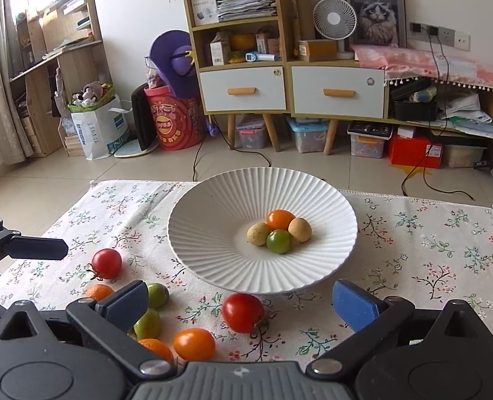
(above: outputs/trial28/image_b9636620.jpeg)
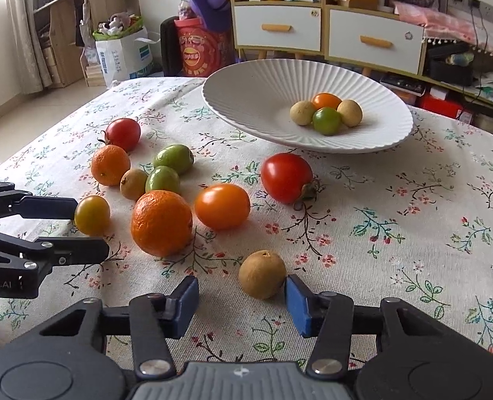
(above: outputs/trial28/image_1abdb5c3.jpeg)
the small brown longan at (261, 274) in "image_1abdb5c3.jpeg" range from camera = 6 inches
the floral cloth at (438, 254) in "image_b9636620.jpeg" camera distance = 11 inches
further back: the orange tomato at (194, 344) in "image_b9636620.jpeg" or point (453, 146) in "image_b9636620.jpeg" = point (453, 146) in "image_b9636620.jpeg"
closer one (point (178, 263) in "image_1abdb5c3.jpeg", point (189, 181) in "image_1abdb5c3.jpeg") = point (178, 263) in "image_1abdb5c3.jpeg"
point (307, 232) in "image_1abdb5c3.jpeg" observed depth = 8 inches
